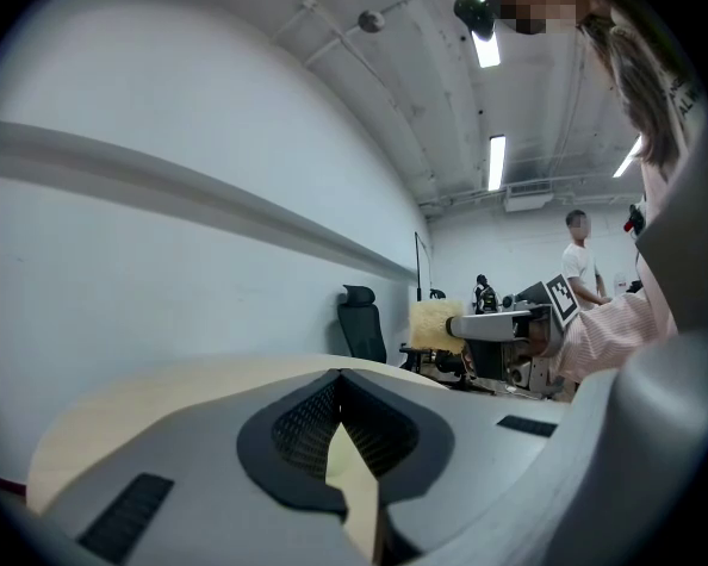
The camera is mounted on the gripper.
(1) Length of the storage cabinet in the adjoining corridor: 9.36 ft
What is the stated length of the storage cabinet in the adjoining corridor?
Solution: The stated length of the storage cabinet is 9.36 ft.
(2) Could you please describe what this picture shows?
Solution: The picture shows a wide-angle view past a grey and black gripper towards a pale tabletop, a white wall, a black office chair, a second device holding a yellow sponge-like block, and a person in a white shirt in the background.
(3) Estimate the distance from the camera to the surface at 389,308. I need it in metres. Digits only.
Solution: 2.10
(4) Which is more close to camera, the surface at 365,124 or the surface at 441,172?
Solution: surface at 365,124
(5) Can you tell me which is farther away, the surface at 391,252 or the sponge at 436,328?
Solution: surface at 391,252
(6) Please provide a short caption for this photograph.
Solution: Robotic gripper view of a white-walled room
